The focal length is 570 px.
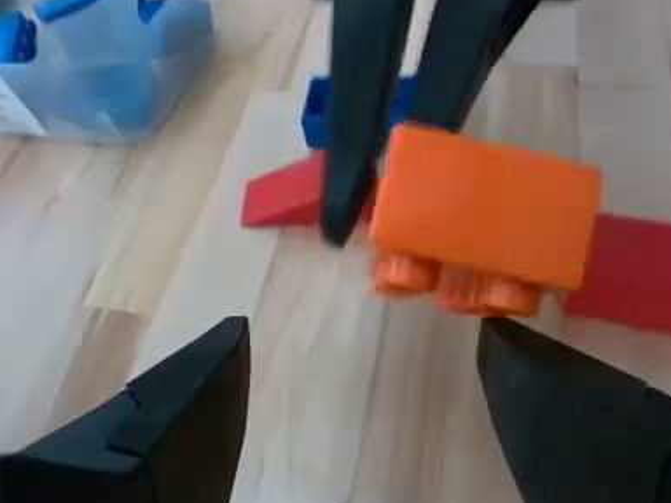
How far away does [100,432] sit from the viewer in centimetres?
6.2

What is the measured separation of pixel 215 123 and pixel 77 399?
162mm

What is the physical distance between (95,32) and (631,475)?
273mm

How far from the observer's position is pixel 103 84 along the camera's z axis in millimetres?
279

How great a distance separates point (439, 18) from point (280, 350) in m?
0.159

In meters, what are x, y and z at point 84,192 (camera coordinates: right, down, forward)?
(-0.133, -0.031, 0.293)

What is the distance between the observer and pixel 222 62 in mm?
344

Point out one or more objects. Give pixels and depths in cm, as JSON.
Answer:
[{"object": "small orange studded block", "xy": [490, 213], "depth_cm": 8.5}]

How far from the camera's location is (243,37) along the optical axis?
0.355 meters

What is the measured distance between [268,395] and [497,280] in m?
0.148

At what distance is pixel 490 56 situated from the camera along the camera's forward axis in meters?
0.100

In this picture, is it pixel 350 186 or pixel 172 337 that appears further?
pixel 172 337

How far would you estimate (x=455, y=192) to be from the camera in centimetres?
8.5

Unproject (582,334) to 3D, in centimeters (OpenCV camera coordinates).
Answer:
(9.3, 3.1, 21.7)

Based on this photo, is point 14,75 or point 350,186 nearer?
point 350,186

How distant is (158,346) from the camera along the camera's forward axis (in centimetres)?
23.5

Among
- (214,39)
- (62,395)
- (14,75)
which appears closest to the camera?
(62,395)

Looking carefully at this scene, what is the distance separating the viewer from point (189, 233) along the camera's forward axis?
10.57 inches
